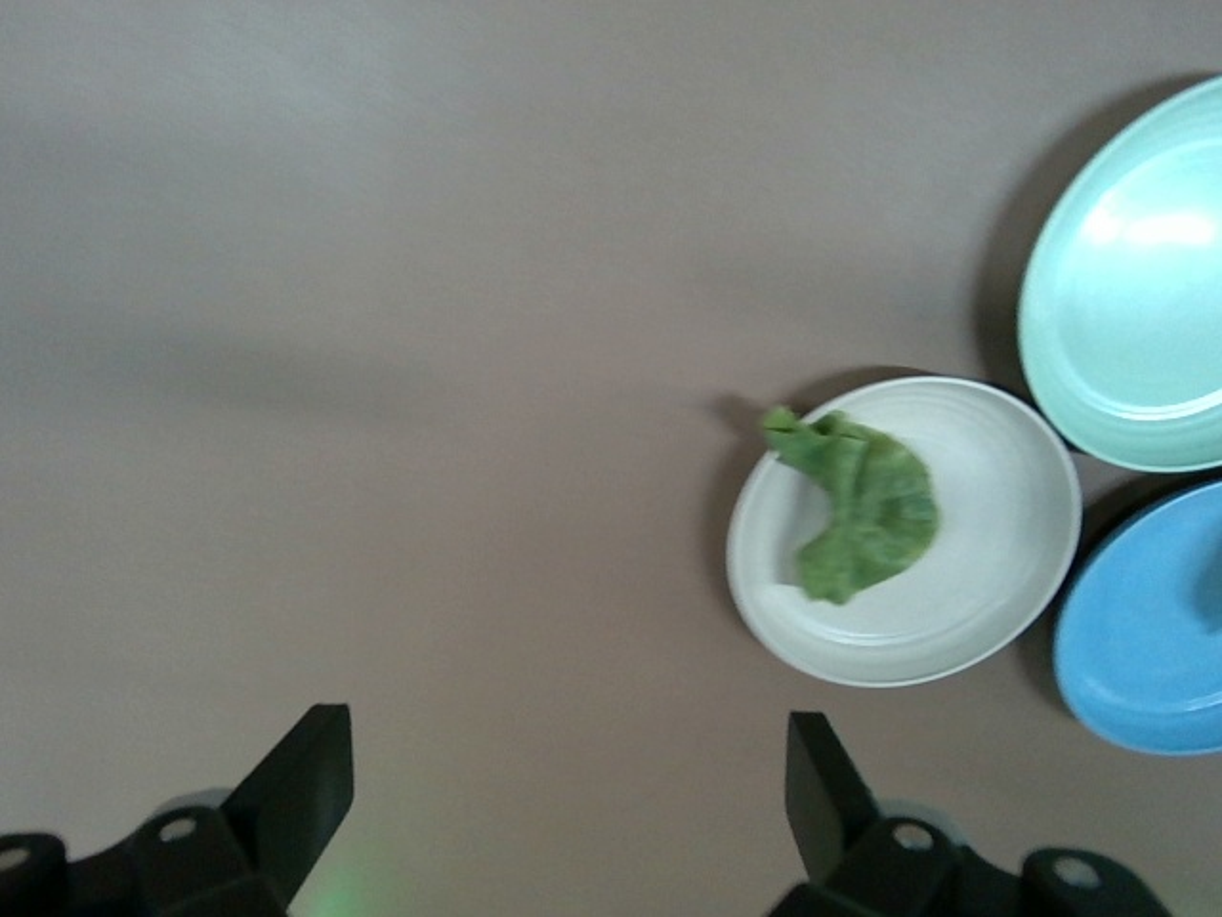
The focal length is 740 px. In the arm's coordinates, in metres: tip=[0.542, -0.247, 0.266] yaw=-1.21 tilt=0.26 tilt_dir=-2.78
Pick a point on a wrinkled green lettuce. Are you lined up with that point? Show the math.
Wrinkled green lettuce: pixel (881, 530)
Going straight down, the gripper lands at: (597, 413)
Offset right in the picture ≈ 0.165 m
Offset up in the picture ≈ -0.071 m
Picture right, in the arm's axes = (cos(yaw), sin(yaw)) = (cos(-1.21), sin(-1.21)) = (0.353, -0.936)
Picture up, in the arm's axes = (-sin(yaw), cos(yaw)) = (0.936, 0.353)
Move = offset right × picture right + offset up × picture up = 0.165 × (0.353, -0.936) + (-0.071) × (0.936, 0.353) = (-0.008, -0.180) m
Target = tip + move = (0.542, -0.247) + (-0.008, -0.180) = (0.534, -0.427) m
Length of the move = √((-0.008)² + (-0.180)²) = 0.180 m
Lined up (within 0.02 m)? 0.180 ≥ 0.02, so no
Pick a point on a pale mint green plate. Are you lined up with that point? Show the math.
Pale mint green plate: pixel (1121, 287)
Going straight down, the gripper lands at: (597, 413)
Offset right in the picture ≈ 0.276 m
Offset up in the picture ≈ 0.068 m
Picture right, in the arm's axes = (cos(yaw), sin(yaw)) = (cos(-1.21), sin(-1.21)) = (0.353, -0.936)
Picture up, in the arm's axes = (-sin(yaw), cos(yaw)) = (0.936, 0.353)
Move = offset right × picture right + offset up × picture up = 0.276 × (0.353, -0.936) + 0.068 × (0.936, 0.353) = (0.161, -0.234) m
Target = tip + move = (0.542, -0.247) + (0.161, -0.234) = (0.703, -0.481) m
Length of the move = √(0.161² + (-0.234)²) = 0.284 m
Lined up (within 0.02 m)? 0.284 ≥ 0.02, so no
